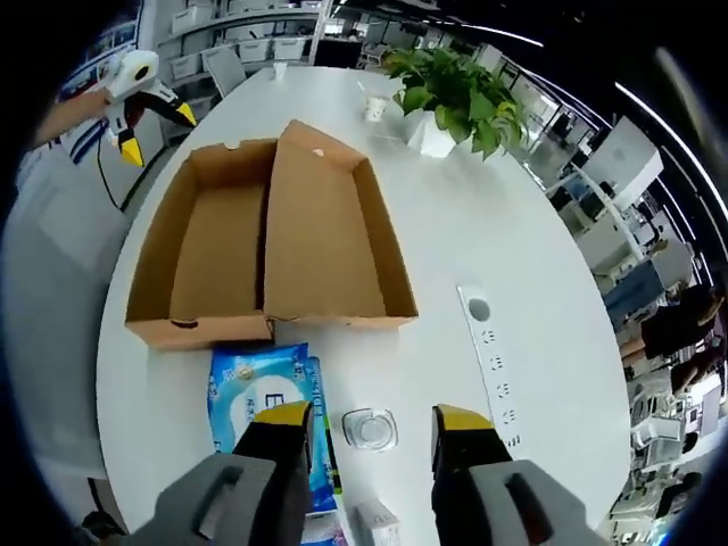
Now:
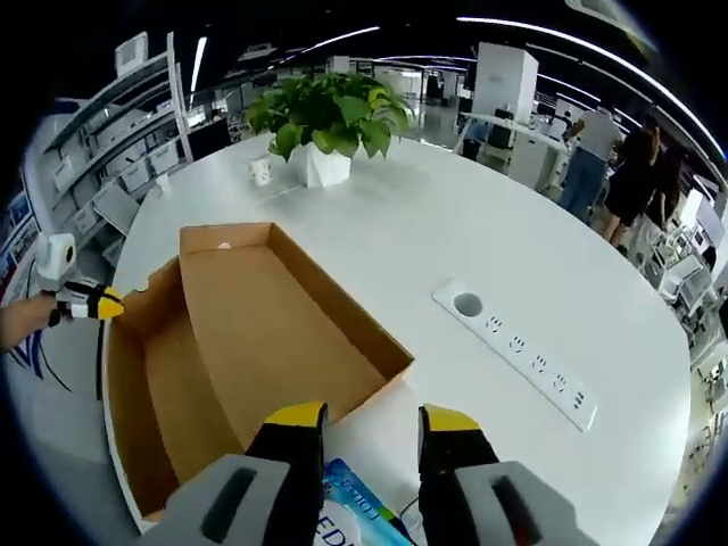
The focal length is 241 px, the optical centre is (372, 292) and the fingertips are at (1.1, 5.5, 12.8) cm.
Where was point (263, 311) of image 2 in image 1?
[326, 214]
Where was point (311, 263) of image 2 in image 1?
[381, 202]
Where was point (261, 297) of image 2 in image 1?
[329, 204]
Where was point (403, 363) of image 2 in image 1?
[407, 313]
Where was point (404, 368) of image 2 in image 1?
[405, 317]
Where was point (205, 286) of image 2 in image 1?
[290, 171]
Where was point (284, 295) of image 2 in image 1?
[348, 214]
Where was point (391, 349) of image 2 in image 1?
[405, 299]
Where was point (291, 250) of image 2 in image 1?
[371, 186]
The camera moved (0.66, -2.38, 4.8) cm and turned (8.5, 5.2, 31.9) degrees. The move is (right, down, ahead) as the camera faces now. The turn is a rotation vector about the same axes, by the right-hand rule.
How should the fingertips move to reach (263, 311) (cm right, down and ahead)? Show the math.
In image 1: (326, 214)
Lens distortion: too large to triangulate
Estimated depth ~ 24.2 cm
Right of the camera ~ -11.8 cm
Down from the camera ~ 2.0 cm
Offset = (right, down, depth) - fingertips = (-11.8, 2.0, 24.2) - (1.1, 5.5, 12.8) = (-12.9, -3.5, 11.4) cm
Would closing now pinch that exact spot? no
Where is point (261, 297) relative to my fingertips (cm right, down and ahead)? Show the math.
In image 1: (329, 204)
Lens distortion: too large to triangulate
Estimated depth ~ 25.8 cm
Right of the camera ~ -12.9 cm
Down from the camera ~ 0.5 cm
Offset = (right, down, depth) - fingertips = (-12.9, 0.5, 25.8) - (1.1, 5.5, 12.8) = (-14.0, -5.0, 13.0) cm
Would closing now pinch that exact spot? no
